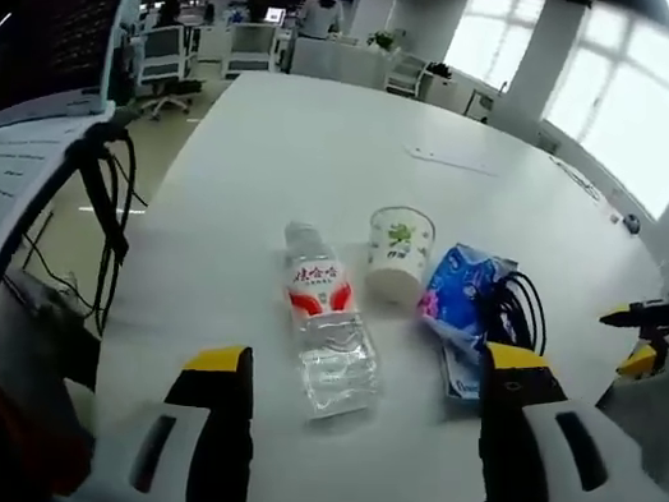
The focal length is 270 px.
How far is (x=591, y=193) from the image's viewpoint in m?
1.008

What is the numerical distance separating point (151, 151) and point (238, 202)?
6.493 ft

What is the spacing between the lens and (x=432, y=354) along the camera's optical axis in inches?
9.07

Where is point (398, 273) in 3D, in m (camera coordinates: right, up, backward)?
(0.056, -0.020, -0.229)

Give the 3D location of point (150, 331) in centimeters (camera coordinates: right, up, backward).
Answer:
(-16.1, -7.1, -18.6)

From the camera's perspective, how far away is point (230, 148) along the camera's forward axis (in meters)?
0.401

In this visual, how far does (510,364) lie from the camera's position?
81mm

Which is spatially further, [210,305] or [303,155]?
[303,155]

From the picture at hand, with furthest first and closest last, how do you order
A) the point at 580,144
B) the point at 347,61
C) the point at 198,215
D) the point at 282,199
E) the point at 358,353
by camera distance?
the point at 580,144, the point at 347,61, the point at 282,199, the point at 198,215, the point at 358,353

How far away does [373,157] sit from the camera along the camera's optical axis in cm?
48.3

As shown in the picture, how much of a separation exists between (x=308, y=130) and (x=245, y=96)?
26.1 centimetres

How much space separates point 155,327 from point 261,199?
203 mm

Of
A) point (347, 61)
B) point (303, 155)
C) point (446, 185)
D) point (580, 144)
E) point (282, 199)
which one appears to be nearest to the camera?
point (282, 199)

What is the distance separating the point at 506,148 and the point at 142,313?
1.218 meters

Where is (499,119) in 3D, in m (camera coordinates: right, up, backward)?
(1.153, 0.927, -1.476)

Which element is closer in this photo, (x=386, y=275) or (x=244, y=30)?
(x=386, y=275)

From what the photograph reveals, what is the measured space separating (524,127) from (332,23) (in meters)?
2.019

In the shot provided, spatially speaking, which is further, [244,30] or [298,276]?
[244,30]

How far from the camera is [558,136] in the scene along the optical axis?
190.5cm

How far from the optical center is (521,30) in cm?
194.8

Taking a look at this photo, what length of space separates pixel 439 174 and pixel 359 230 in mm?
286

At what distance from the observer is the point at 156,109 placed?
76.10 inches

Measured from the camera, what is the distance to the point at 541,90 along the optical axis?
1920 millimetres
